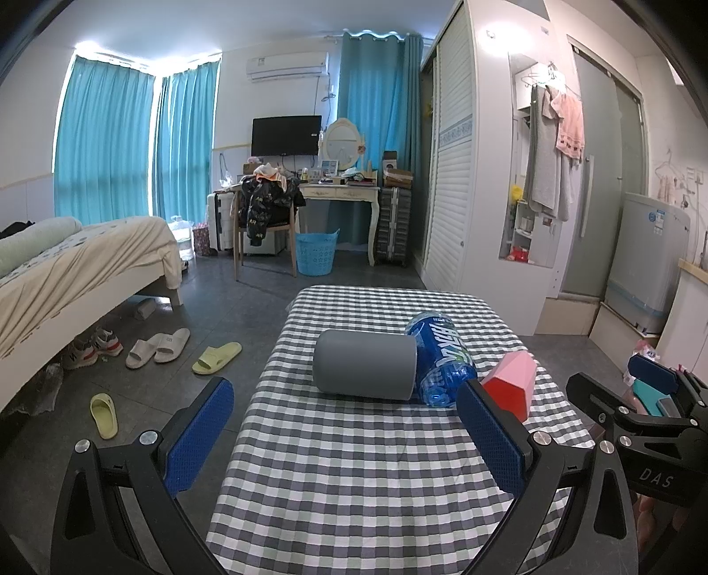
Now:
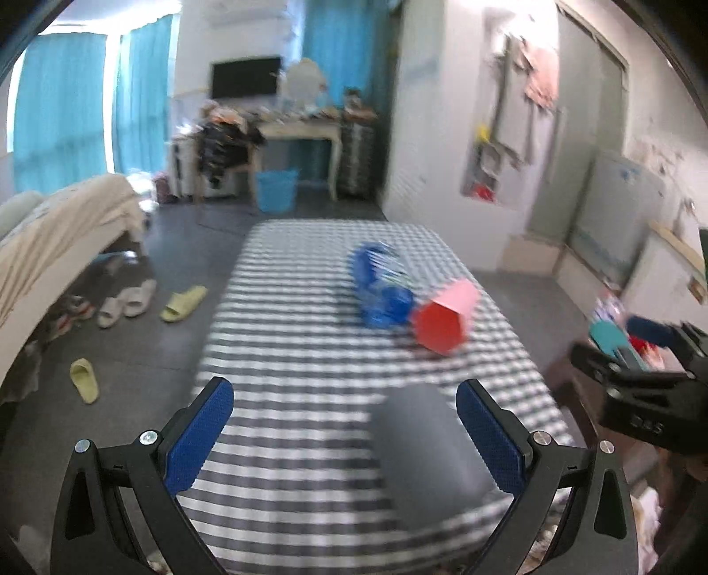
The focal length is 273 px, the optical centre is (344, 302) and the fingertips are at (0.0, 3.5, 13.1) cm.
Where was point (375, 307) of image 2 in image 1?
[436, 384]
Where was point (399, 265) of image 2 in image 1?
[459, 337]
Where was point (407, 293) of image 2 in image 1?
[469, 368]
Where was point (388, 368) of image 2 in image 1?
[446, 449]
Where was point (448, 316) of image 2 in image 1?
[512, 392]
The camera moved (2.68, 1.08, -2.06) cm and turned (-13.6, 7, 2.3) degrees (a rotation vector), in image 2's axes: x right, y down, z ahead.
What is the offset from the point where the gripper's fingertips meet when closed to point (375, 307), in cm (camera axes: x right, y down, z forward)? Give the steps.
Match in image 1: (436, 384)
Lens distortion: too large to triangulate
Estimated depth ≈ 30.8 cm
Right of the camera = (x - centre x) · depth / focal length = (375 - 344) · 30.8 / 273 = 3.5 cm
Down from the camera = (y - centre y) · depth / focal length = (307 - 302) · 30.8 / 273 = 0.6 cm
Offset = (right, down, depth) - fingertips = (3.5, 0.6, 30.8) - (0.0, 3.5, 13.1) = (3.5, -2.9, 17.7) cm
Would the fingertips close on that exact spot? no
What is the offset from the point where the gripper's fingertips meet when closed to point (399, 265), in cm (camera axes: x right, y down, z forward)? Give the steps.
Match in image 1: (459, 337)
Lens distortion: too large to triangulate
Estimated depth ≈ 32.2 cm
Right of the camera ≈ 6.6 cm
Down from the camera ≈ -4.5 cm
Offset = (right, down, depth) - fingertips = (6.6, -4.5, 32.2) - (0.0, 3.5, 13.1) = (6.6, -8.0, 19.1) cm
Would the fingertips close on that exact spot? no
